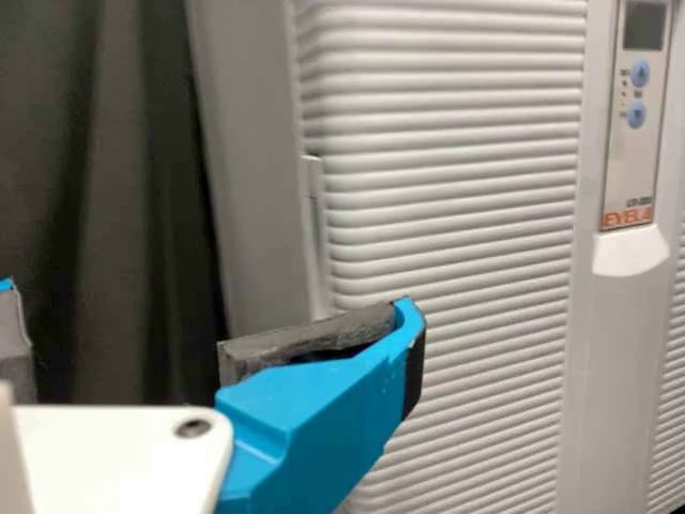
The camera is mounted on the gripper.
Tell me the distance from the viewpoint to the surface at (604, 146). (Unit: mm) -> 230 millimetres
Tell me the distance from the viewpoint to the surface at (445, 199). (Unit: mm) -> 203 millimetres
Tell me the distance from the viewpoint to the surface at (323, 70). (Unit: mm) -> 178 millimetres
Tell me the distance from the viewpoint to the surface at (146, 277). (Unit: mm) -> 426 millimetres
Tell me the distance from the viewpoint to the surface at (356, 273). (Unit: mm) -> 196 millimetres
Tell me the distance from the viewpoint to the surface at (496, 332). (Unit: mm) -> 229 millimetres
